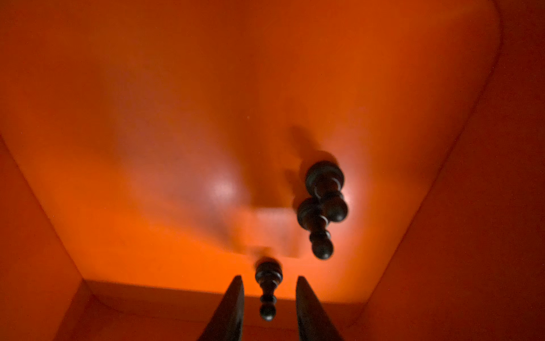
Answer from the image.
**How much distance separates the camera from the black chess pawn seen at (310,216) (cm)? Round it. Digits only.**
8

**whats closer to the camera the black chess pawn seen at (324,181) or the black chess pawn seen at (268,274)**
black chess pawn seen at (324,181)

